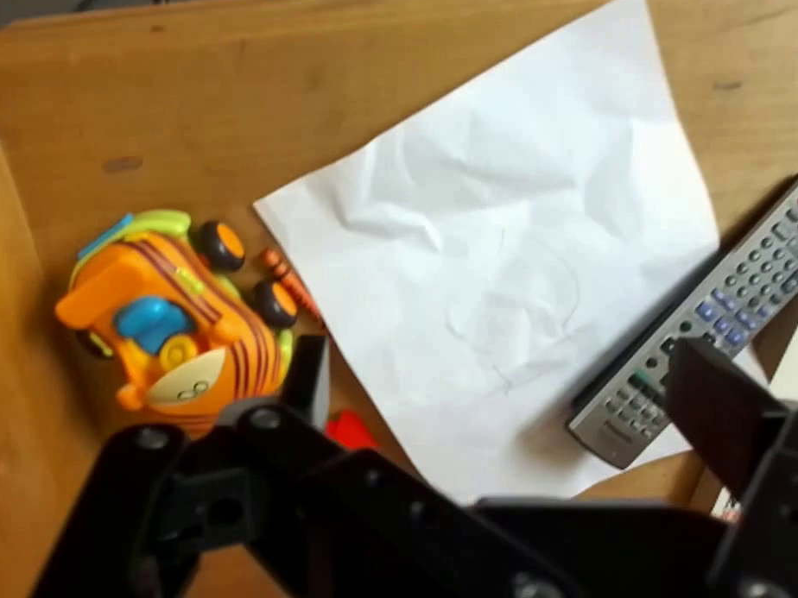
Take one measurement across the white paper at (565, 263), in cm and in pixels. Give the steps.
Actual span ≈ 21.7 cm
Opposite edges: (361, 380), (704, 184)
Span in the image = √((704 − 361)² + (380 − 184)²) = 395 px
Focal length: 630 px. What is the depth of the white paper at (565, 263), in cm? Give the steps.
Depth = focal length × actual span / span in the image = 630 × 21.7 / 395 = 34.6 cm
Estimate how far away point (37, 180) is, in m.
0.32
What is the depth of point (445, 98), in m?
0.31
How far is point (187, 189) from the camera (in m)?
0.33
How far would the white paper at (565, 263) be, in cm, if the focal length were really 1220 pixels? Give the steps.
Depth = focal length × actual span / span in the image = 1220 × 21.7 / 395 = 67.0 cm
